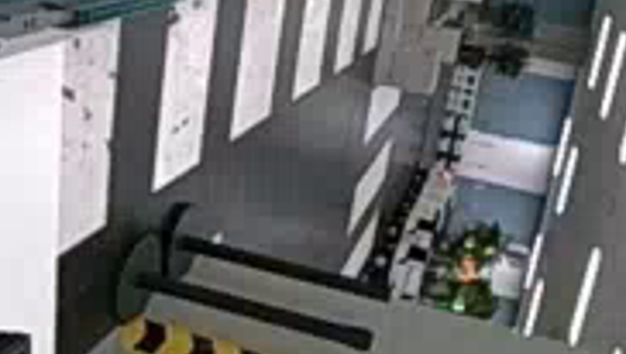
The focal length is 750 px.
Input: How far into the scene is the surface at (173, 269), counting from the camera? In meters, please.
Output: 3.059
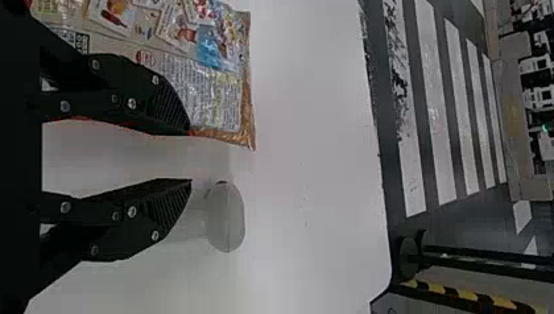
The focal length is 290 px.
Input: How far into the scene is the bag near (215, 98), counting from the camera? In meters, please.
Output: 0.289
